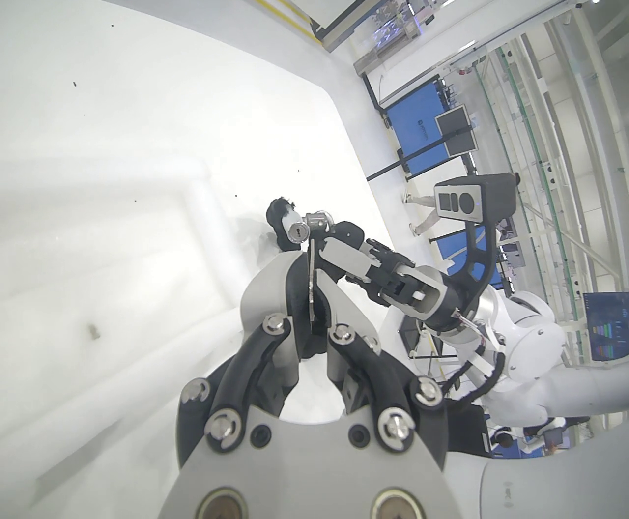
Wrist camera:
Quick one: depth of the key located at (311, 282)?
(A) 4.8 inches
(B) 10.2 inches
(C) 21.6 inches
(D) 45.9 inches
A
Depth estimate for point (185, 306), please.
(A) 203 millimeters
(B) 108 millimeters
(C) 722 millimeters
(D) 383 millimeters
A
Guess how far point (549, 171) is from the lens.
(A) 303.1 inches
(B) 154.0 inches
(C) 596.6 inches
B
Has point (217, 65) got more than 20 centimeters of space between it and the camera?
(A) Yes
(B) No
A
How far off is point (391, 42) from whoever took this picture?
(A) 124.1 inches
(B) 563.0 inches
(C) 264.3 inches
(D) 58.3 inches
A
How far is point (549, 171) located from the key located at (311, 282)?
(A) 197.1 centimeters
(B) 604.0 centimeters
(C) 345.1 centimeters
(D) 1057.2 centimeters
B
